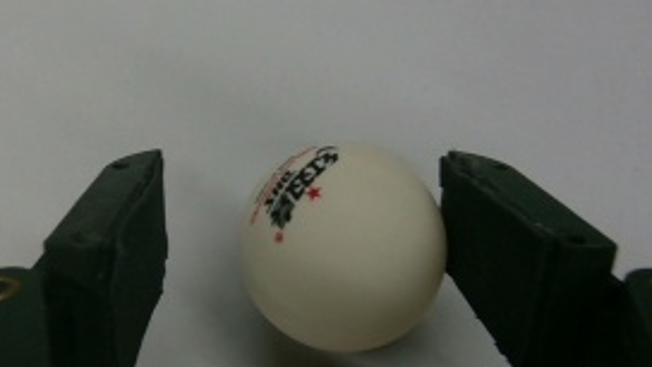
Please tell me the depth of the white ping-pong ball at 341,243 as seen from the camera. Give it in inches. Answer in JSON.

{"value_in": 3.4}

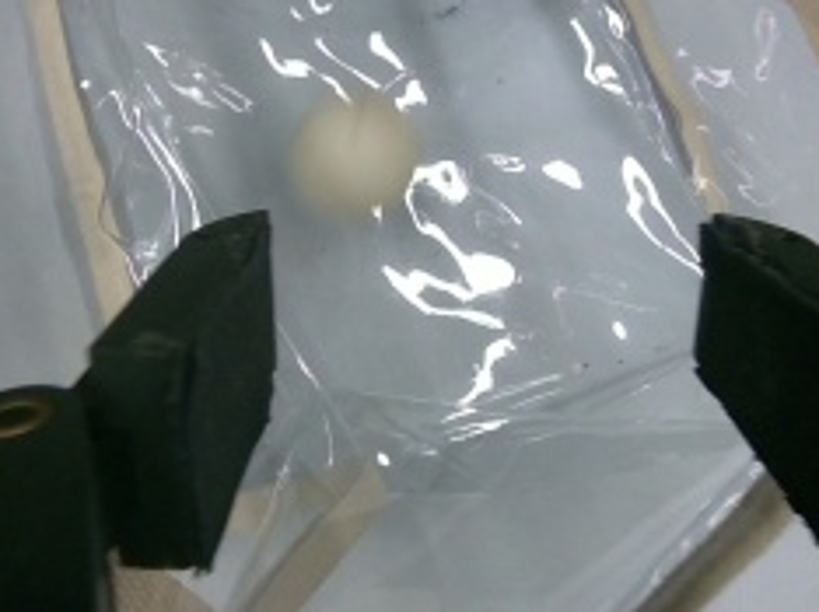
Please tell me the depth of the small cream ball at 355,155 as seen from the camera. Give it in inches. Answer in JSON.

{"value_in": 11.4}

